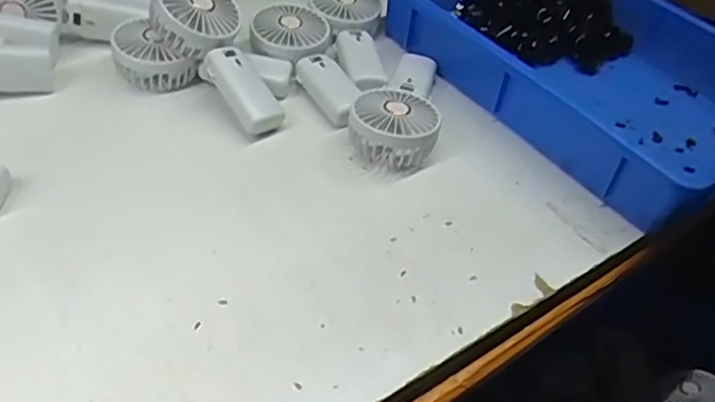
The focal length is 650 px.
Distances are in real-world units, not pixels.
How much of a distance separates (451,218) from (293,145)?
0.175m

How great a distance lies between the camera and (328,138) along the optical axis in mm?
671

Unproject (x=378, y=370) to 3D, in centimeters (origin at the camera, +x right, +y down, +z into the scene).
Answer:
(1.6, 12.5, 47.8)

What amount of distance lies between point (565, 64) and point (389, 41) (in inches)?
8.59

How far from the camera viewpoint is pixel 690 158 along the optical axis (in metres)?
0.705

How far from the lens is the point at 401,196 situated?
2.024ft

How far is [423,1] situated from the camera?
754mm

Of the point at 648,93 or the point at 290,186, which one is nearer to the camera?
the point at 290,186

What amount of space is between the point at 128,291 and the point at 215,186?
140 mm

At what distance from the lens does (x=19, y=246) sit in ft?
1.744

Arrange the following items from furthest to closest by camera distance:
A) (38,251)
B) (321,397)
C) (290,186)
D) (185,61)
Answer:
(185,61)
(290,186)
(38,251)
(321,397)

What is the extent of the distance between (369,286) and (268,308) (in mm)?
88

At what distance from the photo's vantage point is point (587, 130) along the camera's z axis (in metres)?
0.616

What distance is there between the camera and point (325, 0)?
805 mm

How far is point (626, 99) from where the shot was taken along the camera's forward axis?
0.764m

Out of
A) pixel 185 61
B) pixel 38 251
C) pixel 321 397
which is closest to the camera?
pixel 321 397

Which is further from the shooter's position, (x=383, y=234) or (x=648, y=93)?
(x=648, y=93)

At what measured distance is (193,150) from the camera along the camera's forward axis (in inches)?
26.27

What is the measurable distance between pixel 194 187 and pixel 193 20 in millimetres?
186

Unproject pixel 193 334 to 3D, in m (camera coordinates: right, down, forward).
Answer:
(-0.123, 0.100, 0.483)

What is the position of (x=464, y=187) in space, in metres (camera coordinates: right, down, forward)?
(0.104, -0.013, 0.630)

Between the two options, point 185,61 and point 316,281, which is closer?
point 316,281

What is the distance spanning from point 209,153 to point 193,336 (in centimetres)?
23.2
